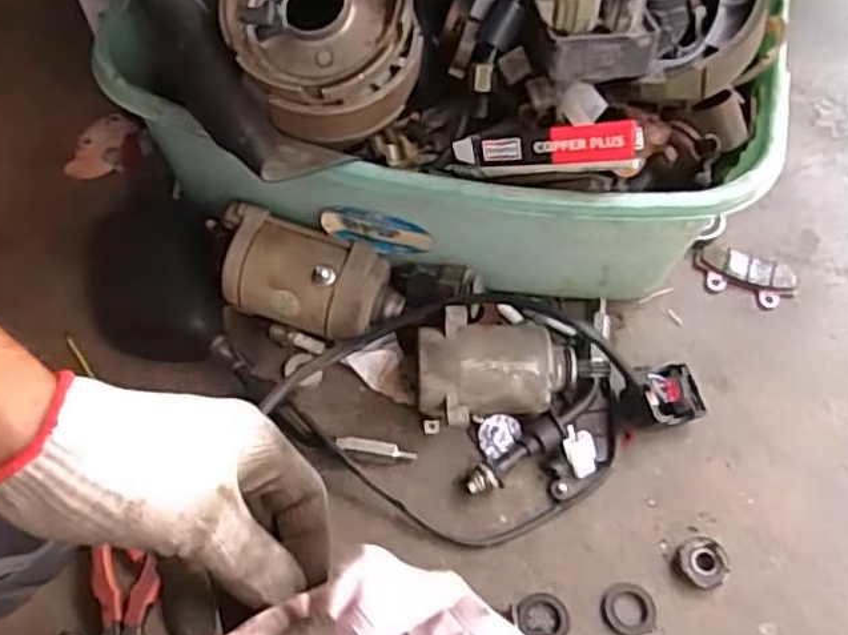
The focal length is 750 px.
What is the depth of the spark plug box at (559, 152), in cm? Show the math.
Edges: (451, 151), (644, 146)
Real span: about 10.5 cm
Span in the image = sqrt((644 - 451)^2 + (151 - 146)^2) = 193 px
Distance from the camera = focal length * real span / span in the image = 750 * 10.5 / 193 = 40.8 cm
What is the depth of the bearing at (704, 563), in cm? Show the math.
Edges: (672, 563), (728, 563)
Real span: about 3.5 cm
Span in the image = 728 - 672 = 56 px
Distance from the camera = focal length * real span / span in the image = 750 * 3.5 / 56 = 46.9 cm
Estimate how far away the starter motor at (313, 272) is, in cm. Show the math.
Edges: (226, 249), (401, 309)
Real span: about 12.9 cm
Span in the image = sqrt((401 - 226)^2 + (309 - 249)^2) = 185 px
Distance from the camera = focal length * real span / span in the image = 750 * 12.9 / 185 = 52.3 cm
